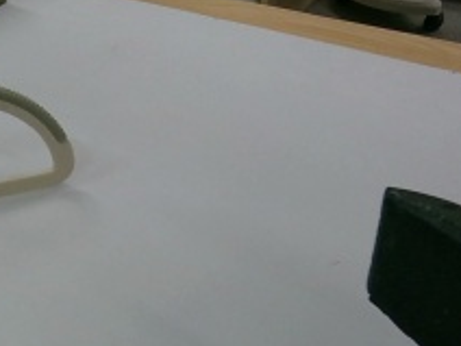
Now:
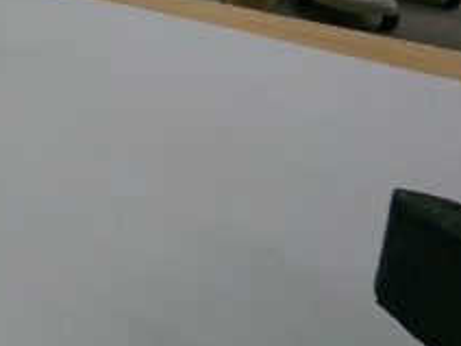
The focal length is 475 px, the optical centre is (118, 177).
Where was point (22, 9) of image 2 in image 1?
[67, 12]
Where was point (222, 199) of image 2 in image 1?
[280, 210]
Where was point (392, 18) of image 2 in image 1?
[435, 18]
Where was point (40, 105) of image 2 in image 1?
[88, 110]
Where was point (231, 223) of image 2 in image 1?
[291, 235]
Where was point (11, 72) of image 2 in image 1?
[58, 76]
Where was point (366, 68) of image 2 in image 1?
[426, 74]
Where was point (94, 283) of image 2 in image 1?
[152, 295]
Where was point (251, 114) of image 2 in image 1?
[306, 121]
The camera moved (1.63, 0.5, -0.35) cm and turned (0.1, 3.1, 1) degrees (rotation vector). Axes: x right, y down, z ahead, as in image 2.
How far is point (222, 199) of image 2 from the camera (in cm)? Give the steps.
Same point in image 1: (280, 210)
Lens distortion: small
Without the rotation = (280, 210) rotated by (-0.1, -3.1, -1) degrees = (252, 208)
Shift in x = 252 − 222 = 30 px
Pixels from centre = 252 − 118 = 134 px
Depth = (focal length × move right − pixels from centre × move ahead) / shift = (475 × 1.63 − 134 × (-0.35)) / 30 = (774.25 − (-46.9)) / 30 = 821.15 / 30 = 27.4 cm
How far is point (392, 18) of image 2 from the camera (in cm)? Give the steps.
Same point in image 1: (435, 18)
Lens distortion: small
Without the rotation = (435, 18) rotated by (-0.1, -3.1, -1) degrees = (396, 19)
Shift in x = 396 − 392 = 4 px, too small to triangulate
Depth by eye ≈ 165.9 cm
